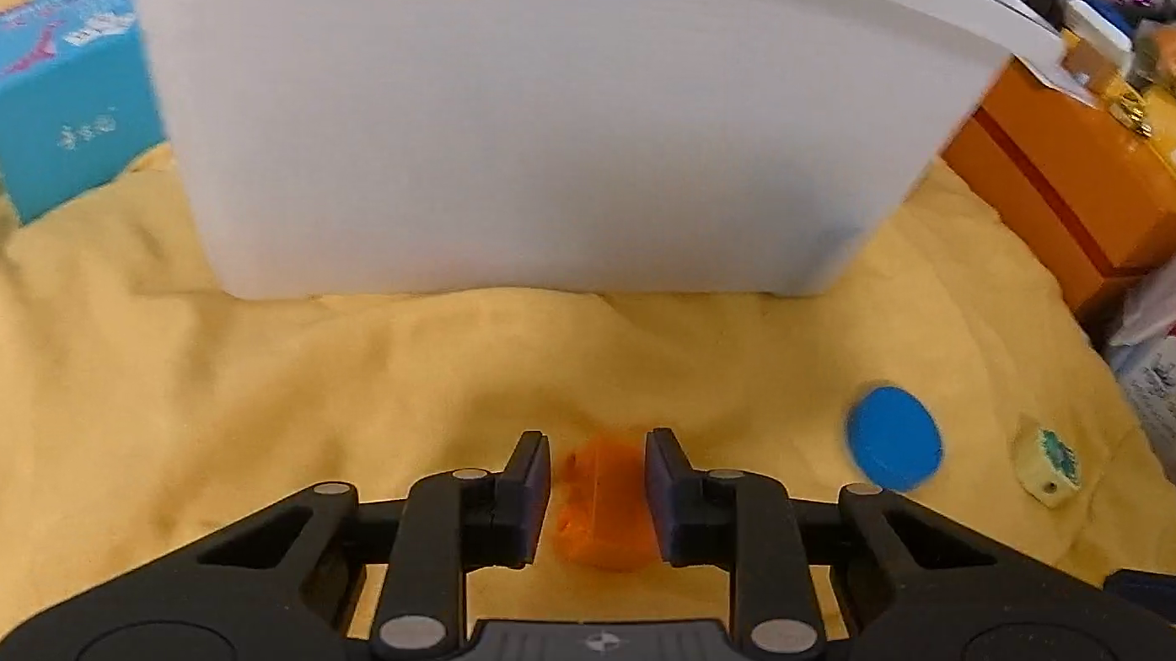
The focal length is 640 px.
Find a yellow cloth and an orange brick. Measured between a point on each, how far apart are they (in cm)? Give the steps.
Yellow cloth: pixel (176, 381), depth: about 14.7 cm
Orange brick: pixel (602, 507), depth: about 15.0 cm
Offset in the image plane: about 12.1 cm
Depth offset = 15.0 - 14.7 = 0.3 cm
Straight-line distance = sqrt(offset in the image plane^2 + depth offset^2) = sqrt(12.1^2 + 0.3^2) = 12.1 cm
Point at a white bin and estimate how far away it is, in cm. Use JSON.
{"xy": [513, 86], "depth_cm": 14.2}
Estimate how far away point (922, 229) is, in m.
0.292
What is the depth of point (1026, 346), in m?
0.258
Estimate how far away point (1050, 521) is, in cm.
19.6
